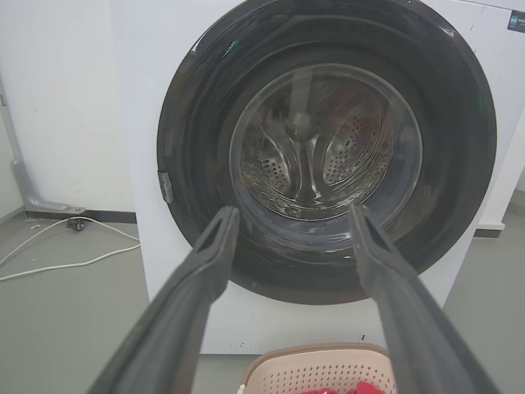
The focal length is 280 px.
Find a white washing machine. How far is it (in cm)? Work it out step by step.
Pixel: (336, 100)
Edge pixels: (131, 175), (495, 175)
Size in the image = 495 − 131 = 364 px
True size ≈ 55.8 cm
Distance from the camera = focal length × true size / size in the image = 280 × 55.8 / 364 = 42.9 cm
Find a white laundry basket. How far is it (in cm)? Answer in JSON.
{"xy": [294, 370], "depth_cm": 53.6}
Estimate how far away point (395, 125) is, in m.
0.45
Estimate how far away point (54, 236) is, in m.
1.01
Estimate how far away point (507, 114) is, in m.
0.43
